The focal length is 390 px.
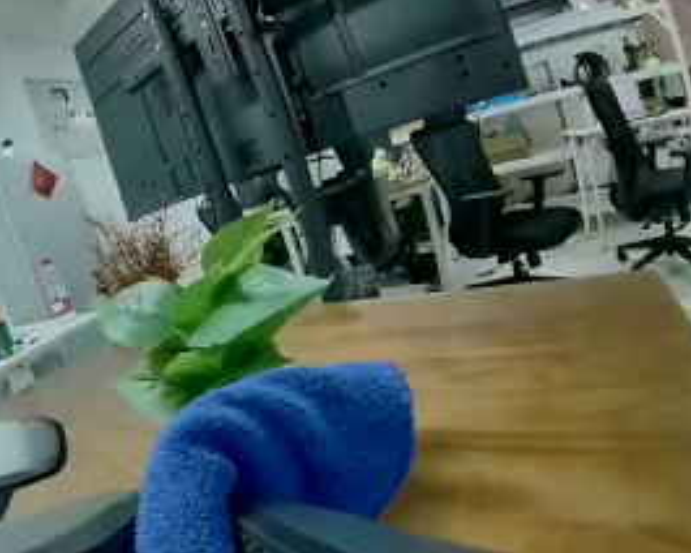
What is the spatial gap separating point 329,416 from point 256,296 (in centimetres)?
10.6

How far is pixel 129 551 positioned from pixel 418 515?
0.680 ft

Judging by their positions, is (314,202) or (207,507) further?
(314,202)

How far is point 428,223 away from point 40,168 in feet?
6.543

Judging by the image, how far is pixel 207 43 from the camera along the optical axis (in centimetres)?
78.2

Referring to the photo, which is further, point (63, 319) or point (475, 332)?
point (63, 319)

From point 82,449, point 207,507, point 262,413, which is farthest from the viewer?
point 82,449

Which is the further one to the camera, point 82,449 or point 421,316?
point 421,316

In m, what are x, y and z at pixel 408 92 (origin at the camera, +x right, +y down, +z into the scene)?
(0.131, -0.341, 0.747)

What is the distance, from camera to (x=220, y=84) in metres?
0.863

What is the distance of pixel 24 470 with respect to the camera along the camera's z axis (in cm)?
10.4

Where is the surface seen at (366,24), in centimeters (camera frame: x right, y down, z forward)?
(6.9, -49.4, 74.8)

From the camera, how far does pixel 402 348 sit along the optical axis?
458mm

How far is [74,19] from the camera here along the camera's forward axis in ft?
6.700

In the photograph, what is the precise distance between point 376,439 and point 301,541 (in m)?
0.054

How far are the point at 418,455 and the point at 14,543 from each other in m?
0.278

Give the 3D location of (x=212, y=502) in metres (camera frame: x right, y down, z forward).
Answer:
(-0.028, 0.054, 0.082)

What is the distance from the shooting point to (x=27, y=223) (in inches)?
51.37

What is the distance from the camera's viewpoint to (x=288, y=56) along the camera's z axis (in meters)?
0.816

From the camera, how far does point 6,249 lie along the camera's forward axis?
49.28 inches

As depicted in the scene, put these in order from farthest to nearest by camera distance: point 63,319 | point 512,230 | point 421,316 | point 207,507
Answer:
point 512,230 → point 63,319 → point 421,316 → point 207,507

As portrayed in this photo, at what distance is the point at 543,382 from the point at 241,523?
0.321m

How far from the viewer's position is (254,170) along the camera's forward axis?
90.7cm
